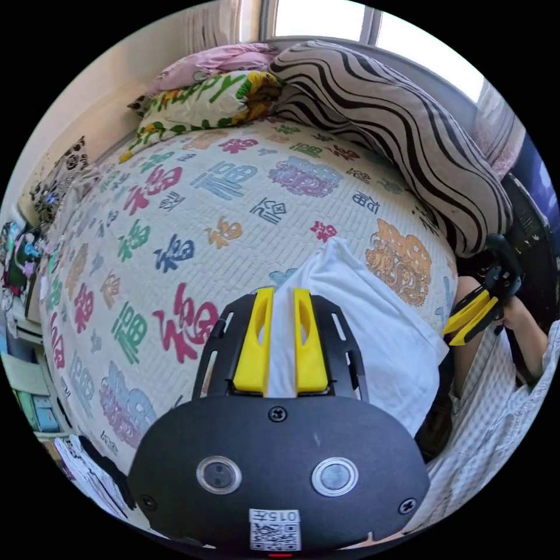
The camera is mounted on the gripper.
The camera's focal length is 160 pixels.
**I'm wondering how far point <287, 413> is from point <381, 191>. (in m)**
~0.467 m

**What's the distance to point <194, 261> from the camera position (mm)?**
Approximately 237 mm.

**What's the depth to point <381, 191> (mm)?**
It's roughly 328 mm from the lens.

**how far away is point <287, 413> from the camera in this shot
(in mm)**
It's about 45 mm away.

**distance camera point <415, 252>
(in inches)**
Approximately 10.5 in.

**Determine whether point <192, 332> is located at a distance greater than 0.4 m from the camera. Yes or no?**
no

